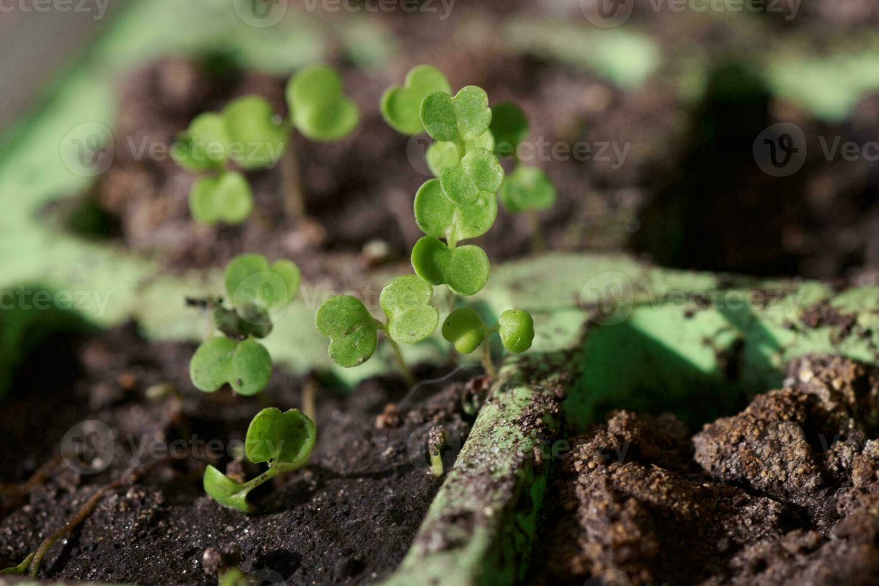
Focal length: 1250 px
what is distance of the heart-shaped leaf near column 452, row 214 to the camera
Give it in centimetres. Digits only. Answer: 15.7
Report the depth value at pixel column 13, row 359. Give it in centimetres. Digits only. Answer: 19.5
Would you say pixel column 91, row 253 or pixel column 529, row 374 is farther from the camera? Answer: pixel column 91, row 253
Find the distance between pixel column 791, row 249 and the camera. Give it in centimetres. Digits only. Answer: 21.8
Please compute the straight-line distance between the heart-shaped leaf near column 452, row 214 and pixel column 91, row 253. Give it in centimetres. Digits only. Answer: 7.9
